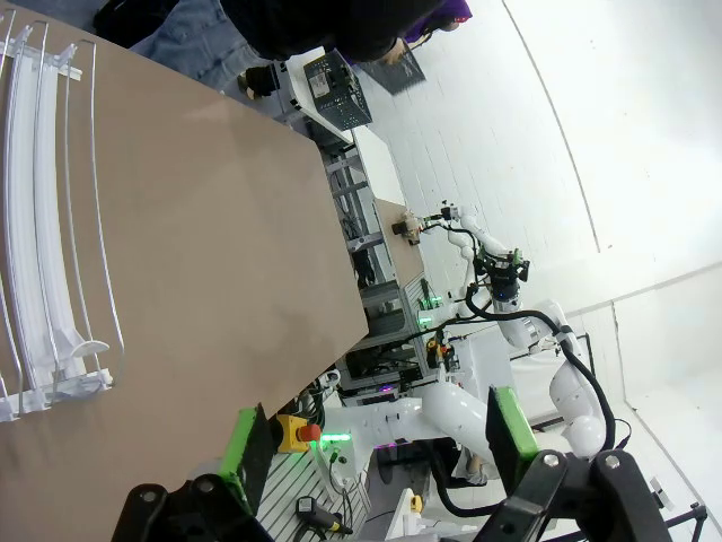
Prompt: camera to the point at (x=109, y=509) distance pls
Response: 29.8 cm

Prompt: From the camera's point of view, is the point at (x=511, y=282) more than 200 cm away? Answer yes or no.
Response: No

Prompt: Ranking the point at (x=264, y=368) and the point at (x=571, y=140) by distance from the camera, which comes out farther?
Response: The point at (x=571, y=140)

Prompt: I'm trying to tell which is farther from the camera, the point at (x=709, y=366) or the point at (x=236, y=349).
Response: The point at (x=709, y=366)

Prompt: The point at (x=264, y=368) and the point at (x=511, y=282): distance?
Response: 69.6 cm

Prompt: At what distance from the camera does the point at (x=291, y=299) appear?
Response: 78.9 cm

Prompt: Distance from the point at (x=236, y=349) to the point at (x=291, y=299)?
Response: 22.2 cm

